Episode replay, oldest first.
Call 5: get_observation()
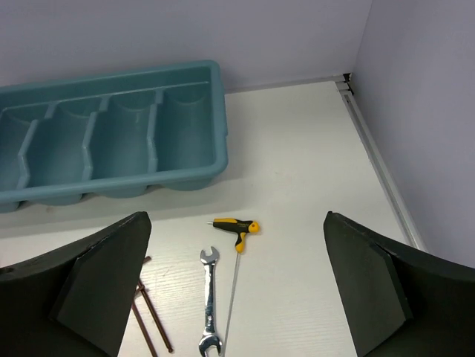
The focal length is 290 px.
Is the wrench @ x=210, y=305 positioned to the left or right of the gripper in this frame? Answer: Left
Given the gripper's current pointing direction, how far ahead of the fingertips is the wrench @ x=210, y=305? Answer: About 5.6 cm
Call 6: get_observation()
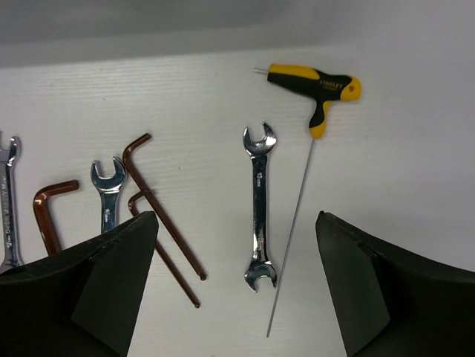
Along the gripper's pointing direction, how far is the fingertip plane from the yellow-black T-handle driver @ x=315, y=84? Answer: About 12.8 cm
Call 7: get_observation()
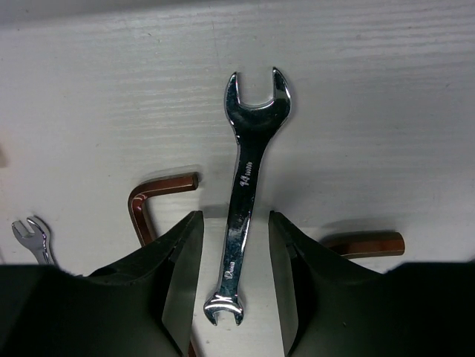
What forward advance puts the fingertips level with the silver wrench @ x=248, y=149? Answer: About 1.5 cm
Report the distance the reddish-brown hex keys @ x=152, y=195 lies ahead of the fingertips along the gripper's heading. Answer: About 0.6 cm
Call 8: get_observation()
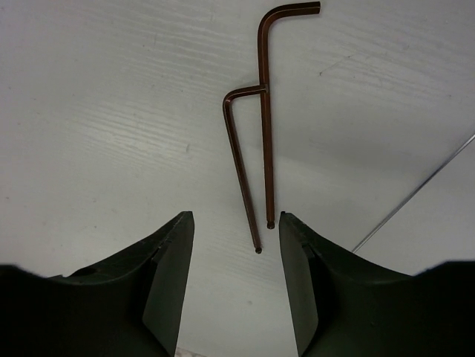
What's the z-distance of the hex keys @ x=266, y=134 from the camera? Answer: About 18.6 cm
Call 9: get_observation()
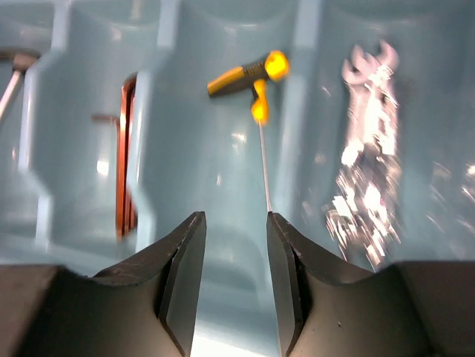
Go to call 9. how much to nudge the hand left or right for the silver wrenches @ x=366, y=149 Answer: Right by 11.1 cm
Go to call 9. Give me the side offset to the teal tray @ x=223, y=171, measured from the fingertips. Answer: Left by 1.2 cm
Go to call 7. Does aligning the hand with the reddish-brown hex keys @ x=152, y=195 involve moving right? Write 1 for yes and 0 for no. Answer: 0
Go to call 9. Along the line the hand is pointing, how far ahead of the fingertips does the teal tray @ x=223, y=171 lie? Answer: About 10.7 cm
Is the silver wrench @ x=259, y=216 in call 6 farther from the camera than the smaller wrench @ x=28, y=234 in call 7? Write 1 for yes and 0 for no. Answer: 1
